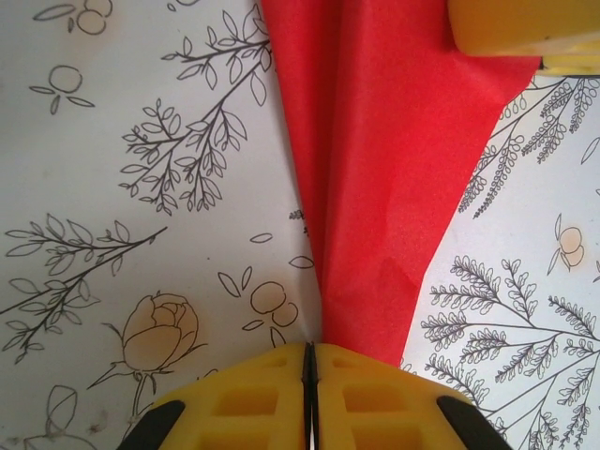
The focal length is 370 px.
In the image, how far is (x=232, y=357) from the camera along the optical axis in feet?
0.29

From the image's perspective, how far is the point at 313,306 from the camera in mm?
94

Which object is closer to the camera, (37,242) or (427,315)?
(37,242)

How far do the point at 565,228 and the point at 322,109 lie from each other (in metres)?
0.09

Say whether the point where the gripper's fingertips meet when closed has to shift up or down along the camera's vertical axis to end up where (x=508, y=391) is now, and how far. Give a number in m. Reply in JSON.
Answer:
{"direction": "down", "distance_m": 0.019}

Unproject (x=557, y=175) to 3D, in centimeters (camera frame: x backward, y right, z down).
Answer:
(-11.4, 8.0, -1.6)

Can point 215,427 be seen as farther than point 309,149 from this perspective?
No

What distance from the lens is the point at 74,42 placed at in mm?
74

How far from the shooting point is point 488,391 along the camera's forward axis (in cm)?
11.4

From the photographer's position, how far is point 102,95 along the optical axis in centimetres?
7.6

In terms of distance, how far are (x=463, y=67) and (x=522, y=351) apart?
9.0cm

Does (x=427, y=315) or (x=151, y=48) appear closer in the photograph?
(x=151, y=48)

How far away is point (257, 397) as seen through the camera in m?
0.07

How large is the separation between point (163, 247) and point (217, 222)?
0.044ft

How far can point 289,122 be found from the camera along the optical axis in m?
0.09

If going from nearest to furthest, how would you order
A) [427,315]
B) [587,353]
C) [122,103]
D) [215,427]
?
[215,427], [122,103], [427,315], [587,353]

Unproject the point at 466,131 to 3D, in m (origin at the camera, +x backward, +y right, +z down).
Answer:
(-0.100, 0.045, -0.026)

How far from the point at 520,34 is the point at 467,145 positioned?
0.03 m

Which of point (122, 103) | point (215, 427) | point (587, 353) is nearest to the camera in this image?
point (215, 427)

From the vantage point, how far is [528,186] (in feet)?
0.36

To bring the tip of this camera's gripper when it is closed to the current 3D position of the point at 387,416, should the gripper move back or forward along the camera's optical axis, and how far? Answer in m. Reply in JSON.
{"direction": "back", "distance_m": 0.036}

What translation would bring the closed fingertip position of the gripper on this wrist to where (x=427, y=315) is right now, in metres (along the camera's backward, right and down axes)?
(-0.011, 0.034, -0.008)

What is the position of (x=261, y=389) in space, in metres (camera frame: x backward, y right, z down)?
(-0.070, -0.008, 0.031)

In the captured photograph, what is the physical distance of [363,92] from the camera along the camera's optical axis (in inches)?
3.40

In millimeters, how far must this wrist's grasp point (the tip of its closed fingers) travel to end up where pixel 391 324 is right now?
24

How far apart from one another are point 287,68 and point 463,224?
6.5 cm

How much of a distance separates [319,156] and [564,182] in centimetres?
8.4
